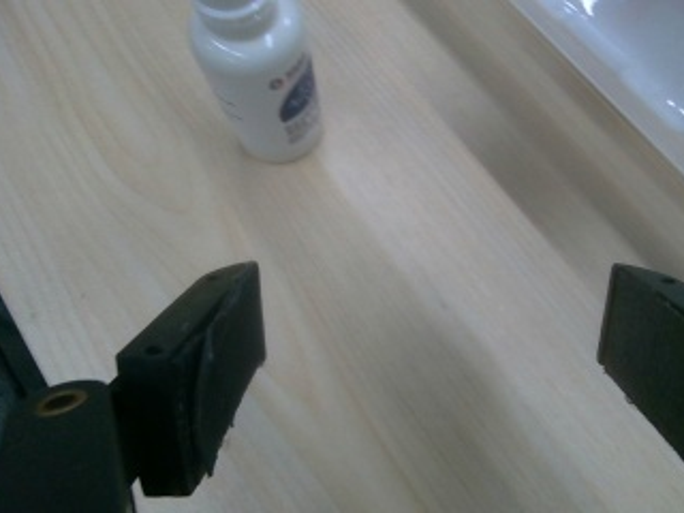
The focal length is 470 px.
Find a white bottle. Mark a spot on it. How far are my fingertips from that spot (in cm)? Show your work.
Where the fingertips would meet: at (424, 283), depth ≈ 11.2 cm
White bottle: at (249, 43), depth ≈ 11.6 cm
Forward = object depth - fingertip depth = 11.6 - 11.2 = 0.4 cm
Right of the fingertips ≈ -4.4 cm
Down from the fingertips ≈ -6.0 cm
Distance = sqrt(forward^2 + right^2 + down^2) = sqrt(0.4^2 + (-4.4)^2 + (-6.0)^2) = 7.5 cm
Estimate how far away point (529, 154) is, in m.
0.169
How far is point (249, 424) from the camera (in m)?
0.141
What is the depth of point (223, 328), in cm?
7.8
